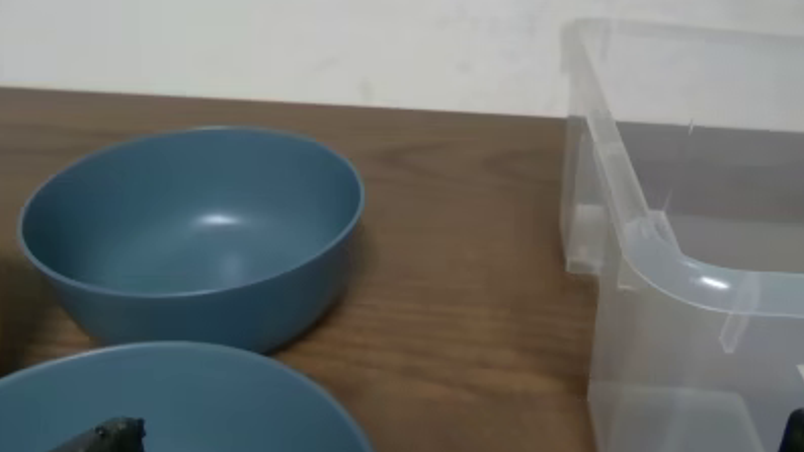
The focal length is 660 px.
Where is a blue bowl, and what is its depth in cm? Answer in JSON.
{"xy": [187, 232], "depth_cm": 40.1}
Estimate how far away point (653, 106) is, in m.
0.43
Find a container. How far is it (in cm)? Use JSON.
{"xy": [754, 140], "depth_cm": 44.1}
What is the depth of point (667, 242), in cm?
20.3
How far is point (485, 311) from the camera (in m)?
0.37
